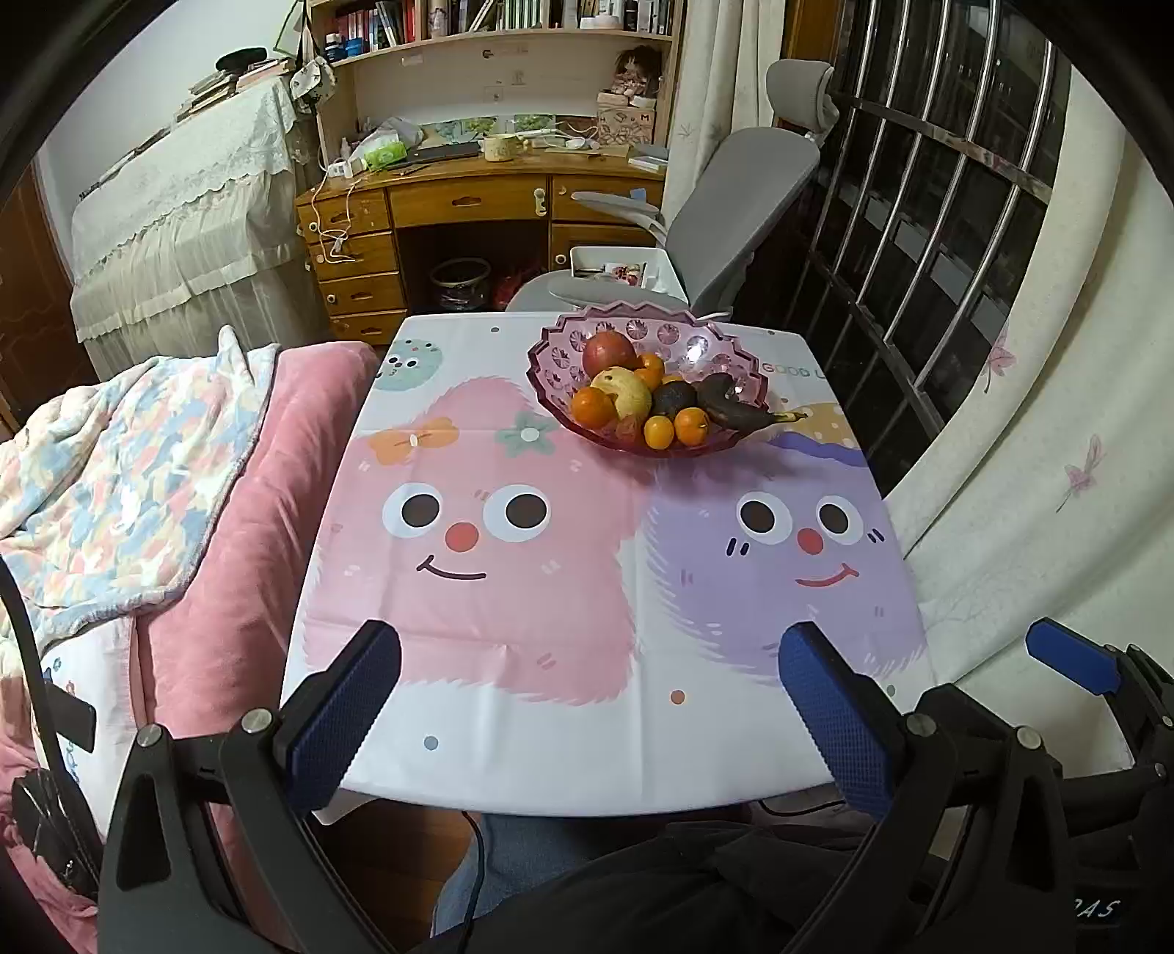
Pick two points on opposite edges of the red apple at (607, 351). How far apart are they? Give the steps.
Actual size ≈ 6.1 cm
Opposite edges: (582, 357), (633, 346)
Size in the image = √((633 − 582)² + (357 − 346)²) = 52 px
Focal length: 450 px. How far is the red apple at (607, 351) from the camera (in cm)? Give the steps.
Depth = focal length × actual size ÷ size in the image = 450 × 6.1 ÷ 52 = 52.8 cm
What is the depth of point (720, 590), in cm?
41.7
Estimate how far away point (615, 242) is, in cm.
121.4
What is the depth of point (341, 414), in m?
0.764
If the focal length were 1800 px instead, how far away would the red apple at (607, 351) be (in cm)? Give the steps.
Depth = focal length × actual size ÷ size in the image = 1800 × 6.1 ÷ 52 = 211.2 cm
